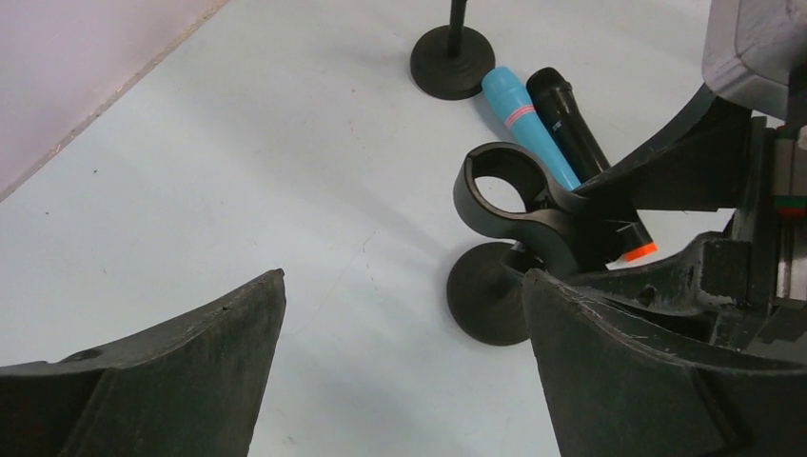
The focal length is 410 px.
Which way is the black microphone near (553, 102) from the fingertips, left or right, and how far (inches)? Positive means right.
6.7
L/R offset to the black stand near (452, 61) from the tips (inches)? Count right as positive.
2.4
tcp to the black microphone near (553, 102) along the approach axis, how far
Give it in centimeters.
33.1
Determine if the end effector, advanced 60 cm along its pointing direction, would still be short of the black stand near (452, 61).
no
